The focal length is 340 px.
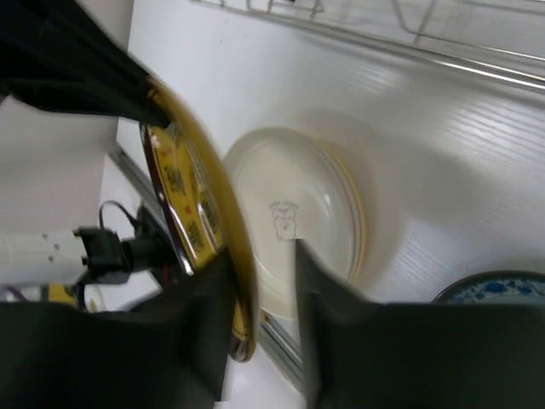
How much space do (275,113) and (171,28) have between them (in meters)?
0.28

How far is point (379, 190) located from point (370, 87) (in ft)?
0.31

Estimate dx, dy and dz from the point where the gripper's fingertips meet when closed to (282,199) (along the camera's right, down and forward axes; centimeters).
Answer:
(0.8, -2.1, 21.0)

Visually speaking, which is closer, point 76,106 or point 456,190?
point 76,106

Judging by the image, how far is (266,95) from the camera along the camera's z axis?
39.1 cm

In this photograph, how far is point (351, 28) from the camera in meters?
0.31

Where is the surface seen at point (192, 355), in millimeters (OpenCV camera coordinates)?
(-18, 31, 66)

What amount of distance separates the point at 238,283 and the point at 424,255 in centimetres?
20.7

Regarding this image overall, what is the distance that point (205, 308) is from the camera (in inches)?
3.07

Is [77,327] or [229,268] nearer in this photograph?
[77,327]

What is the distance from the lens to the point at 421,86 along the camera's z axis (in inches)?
10.58

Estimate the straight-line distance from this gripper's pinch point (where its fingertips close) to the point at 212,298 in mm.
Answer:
66

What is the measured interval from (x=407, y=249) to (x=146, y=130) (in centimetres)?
22.7

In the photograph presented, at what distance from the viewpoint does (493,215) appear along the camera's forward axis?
0.24m

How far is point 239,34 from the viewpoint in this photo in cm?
41.5

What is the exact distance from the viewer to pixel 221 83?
1.466 feet

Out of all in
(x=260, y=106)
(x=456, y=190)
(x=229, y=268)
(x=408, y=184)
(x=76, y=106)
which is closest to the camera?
(x=229, y=268)

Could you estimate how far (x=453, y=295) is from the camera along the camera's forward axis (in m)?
0.26

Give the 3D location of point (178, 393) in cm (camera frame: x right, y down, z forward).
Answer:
(-2.0, 3.8, 6.6)

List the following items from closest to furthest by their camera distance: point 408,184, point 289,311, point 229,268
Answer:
point 229,268
point 408,184
point 289,311

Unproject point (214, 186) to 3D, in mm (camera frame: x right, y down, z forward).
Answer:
(-25, -6, 126)

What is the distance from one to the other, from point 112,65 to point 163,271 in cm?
49.4

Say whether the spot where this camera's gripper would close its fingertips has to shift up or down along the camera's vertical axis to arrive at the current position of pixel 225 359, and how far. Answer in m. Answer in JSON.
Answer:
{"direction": "down", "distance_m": 0.029}

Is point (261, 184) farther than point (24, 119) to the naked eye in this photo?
No

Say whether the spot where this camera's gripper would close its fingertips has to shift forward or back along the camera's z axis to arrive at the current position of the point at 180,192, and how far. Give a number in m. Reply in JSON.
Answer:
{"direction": "forward", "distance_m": 0.056}

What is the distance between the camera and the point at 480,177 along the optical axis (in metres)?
0.25

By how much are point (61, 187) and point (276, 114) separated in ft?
1.90
